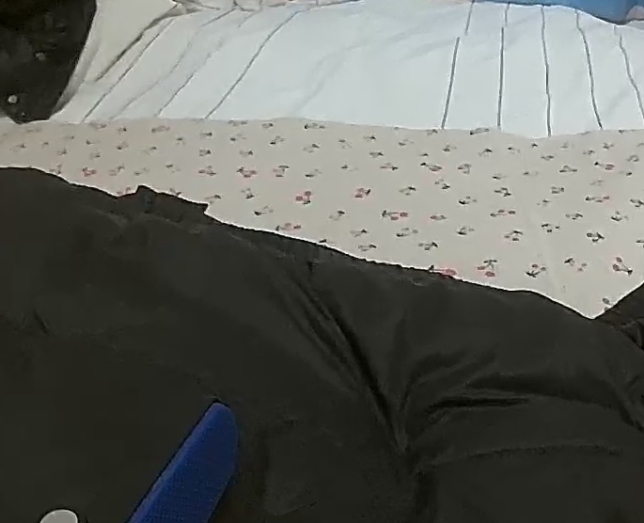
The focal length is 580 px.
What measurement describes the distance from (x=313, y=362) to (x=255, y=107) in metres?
0.47

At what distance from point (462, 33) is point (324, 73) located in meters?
0.21

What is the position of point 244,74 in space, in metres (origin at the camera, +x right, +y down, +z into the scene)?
(-0.099, -0.218, 0.656)

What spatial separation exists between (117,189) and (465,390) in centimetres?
40.2

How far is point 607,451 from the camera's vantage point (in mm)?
154

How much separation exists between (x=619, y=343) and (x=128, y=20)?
2.537ft

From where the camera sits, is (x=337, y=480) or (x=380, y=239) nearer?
(x=337, y=480)

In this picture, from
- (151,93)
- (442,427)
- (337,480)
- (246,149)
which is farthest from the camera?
(151,93)

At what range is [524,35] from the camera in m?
0.69

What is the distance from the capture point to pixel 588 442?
160 millimetres

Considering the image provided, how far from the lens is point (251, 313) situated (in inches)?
7.68

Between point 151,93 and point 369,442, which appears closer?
point 369,442

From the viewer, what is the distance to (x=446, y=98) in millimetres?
605

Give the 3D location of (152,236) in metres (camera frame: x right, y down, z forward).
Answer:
(-0.063, -0.008, 0.204)

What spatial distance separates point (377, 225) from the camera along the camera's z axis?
1.419ft

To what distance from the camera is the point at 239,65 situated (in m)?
0.67

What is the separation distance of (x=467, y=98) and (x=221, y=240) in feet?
1.52

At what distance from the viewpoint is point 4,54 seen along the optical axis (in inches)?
23.85

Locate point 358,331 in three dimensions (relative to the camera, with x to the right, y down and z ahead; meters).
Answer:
(0.013, 0.025, 0.207)

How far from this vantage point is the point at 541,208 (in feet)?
1.40

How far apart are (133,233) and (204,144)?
14.46 inches

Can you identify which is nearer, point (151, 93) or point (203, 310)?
point (203, 310)

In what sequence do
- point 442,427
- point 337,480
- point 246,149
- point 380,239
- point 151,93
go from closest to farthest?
point 337,480, point 442,427, point 380,239, point 246,149, point 151,93
